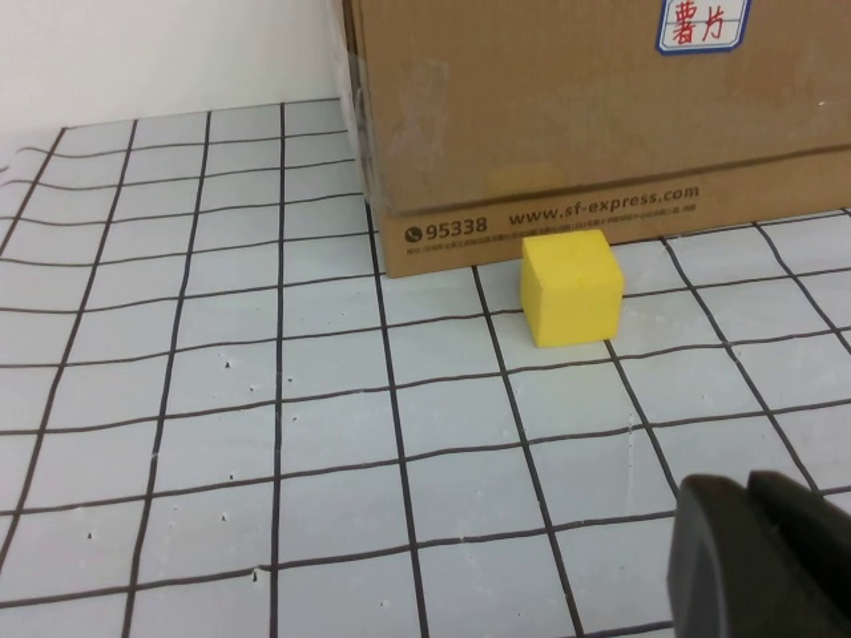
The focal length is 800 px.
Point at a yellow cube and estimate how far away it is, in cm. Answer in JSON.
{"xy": [571, 285], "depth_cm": 34.7}
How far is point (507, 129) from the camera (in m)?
0.362
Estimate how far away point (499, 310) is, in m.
0.395
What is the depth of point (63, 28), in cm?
53.3
